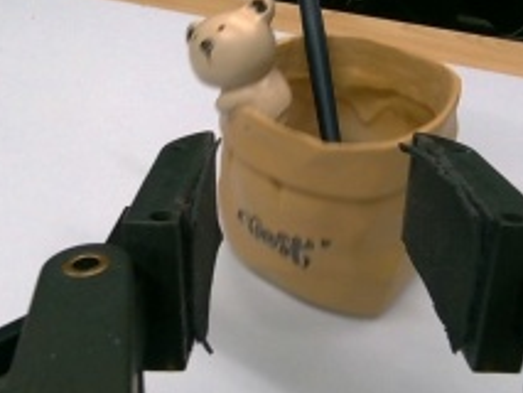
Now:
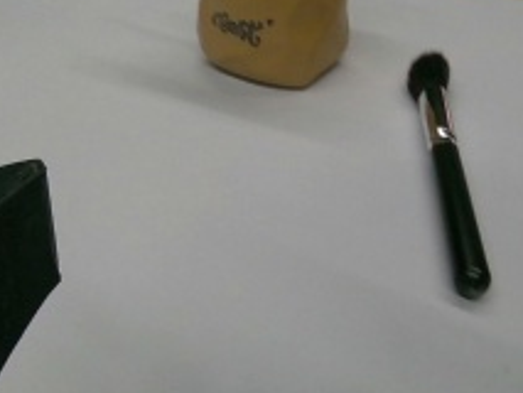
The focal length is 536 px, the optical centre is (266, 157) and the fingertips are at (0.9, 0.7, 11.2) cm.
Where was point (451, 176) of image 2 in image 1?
out of view
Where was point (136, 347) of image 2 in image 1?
out of view
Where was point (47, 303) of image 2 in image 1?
out of view
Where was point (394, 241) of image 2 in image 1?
out of view
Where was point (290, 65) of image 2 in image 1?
[354, 294]
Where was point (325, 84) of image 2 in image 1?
[404, 309]
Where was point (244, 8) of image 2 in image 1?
[285, 217]
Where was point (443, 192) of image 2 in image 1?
out of view
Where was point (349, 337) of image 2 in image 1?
out of view
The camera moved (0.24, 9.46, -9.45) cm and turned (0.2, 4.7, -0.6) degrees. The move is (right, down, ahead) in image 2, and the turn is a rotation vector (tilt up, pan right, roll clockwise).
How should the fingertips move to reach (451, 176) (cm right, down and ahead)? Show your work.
Match in image 1: out of view, so can't triangulate
Depth ≈ 20.7 cm
Right of the camera = (x − centre x) × depth / focal length = (451 − 266) × 20.7 / 536 = 7.1 cm
Down from the camera = (y − centre y) × depth / focal length = (176 − 157) × 20.7 / 536 = 0.7 cm
Offset = (right, down, depth) − fingertips = (7.1, 0.7, 20.7) − (0.9, 0.7, 11.2) = (6.2, 0.0, 9.5) cm
Is that point where the fingertips would close? no
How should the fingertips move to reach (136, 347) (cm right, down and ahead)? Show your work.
Match in image 1: out of view, so can't triangulate
Depth ≈ 16.3 cm
Right of the camera = (x − centre x) × depth / focal length = (136 − 266) × 16.3 / 536 = -4.0 cm
Down from the camera = (y − centre y) × depth / focal length = (347 − 157) × 16.3 / 536 = 5.8 cm
Offset = (right, down, depth) − fingertips = (-4.0, 5.8, 16.3) − (0.9, 0.7, 11.2) = (-4.9, 5.1, 5.1) cm
Is that point where the fingertips would close? no
